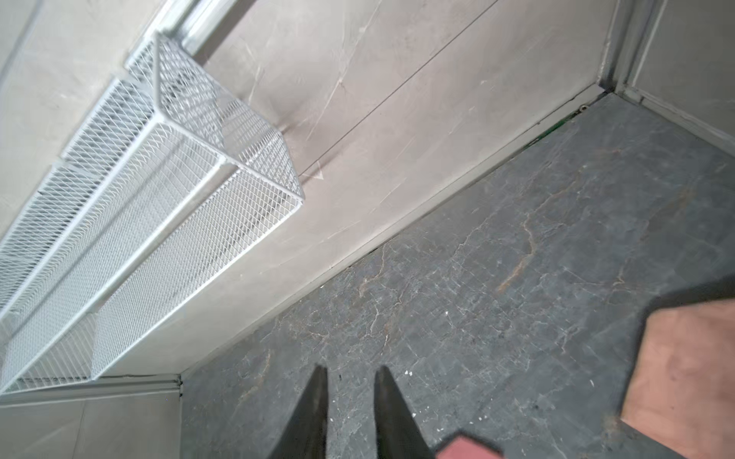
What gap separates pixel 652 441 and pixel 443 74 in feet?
1.44

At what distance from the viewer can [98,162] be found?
239 mm

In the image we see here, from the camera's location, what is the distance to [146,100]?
0.21m

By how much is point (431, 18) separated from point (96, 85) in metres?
0.33

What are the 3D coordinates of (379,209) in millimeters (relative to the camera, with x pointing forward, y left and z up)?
(487, -52, 36)

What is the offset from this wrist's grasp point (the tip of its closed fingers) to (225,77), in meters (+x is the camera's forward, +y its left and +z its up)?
(0.161, 0.123, 0.192)

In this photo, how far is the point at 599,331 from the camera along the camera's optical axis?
1.026 ft

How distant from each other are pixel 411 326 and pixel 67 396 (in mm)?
784

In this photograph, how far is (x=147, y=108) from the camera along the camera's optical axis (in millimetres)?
217

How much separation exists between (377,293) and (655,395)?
0.35 metres

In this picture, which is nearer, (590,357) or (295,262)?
(590,357)

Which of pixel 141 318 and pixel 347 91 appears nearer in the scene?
pixel 347 91

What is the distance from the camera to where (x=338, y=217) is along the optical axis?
46.7cm

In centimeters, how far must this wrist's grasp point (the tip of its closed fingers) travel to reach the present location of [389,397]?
2.5

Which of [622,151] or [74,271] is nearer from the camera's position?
[74,271]

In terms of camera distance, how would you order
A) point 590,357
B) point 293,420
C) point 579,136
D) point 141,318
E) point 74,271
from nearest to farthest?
point 293,420 → point 74,271 → point 590,357 → point 141,318 → point 579,136

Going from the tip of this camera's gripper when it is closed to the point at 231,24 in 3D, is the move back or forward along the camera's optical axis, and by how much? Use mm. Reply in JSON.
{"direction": "forward", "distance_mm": 131}

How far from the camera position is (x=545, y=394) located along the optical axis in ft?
1.05

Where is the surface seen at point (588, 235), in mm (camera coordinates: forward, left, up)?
(349, -322, -7)

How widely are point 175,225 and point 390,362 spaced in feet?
1.27

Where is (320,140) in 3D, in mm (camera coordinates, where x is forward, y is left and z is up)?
(341, 42, 110)

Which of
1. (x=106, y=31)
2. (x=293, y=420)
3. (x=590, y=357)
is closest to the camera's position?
(x=293, y=420)

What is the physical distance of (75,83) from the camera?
0.719 feet

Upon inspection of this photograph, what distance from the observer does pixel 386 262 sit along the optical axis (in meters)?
0.50

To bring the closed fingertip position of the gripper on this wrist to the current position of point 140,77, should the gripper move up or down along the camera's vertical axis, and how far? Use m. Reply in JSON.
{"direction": "up", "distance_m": 0.164}

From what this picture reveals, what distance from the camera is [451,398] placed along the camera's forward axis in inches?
14.57

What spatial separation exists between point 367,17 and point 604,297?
1.357 feet
